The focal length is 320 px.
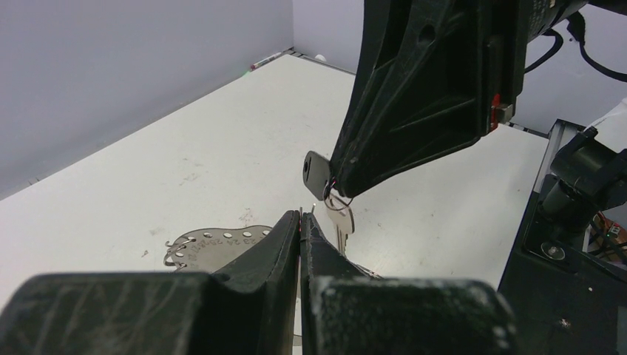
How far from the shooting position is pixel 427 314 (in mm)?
31

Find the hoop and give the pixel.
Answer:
(182, 245)

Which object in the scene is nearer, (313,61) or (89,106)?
(89,106)

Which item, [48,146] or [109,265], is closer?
[109,265]

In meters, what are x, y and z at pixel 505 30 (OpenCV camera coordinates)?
(0.090, -0.070, 0.147)

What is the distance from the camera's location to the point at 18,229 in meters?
0.485

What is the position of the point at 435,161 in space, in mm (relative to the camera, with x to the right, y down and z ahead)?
(234, -37, 602)

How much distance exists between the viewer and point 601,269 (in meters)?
0.432

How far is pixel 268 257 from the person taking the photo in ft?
0.295

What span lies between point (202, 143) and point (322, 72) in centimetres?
39.9

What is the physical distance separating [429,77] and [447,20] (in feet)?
0.086

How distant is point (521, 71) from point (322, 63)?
2.782 feet

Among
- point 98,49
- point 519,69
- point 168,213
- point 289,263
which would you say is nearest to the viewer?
point 289,263

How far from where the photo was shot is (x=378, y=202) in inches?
20.75

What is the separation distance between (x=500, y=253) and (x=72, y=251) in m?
0.618

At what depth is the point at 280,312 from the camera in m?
0.079

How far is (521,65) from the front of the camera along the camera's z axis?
0.155 m

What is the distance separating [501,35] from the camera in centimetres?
14.8
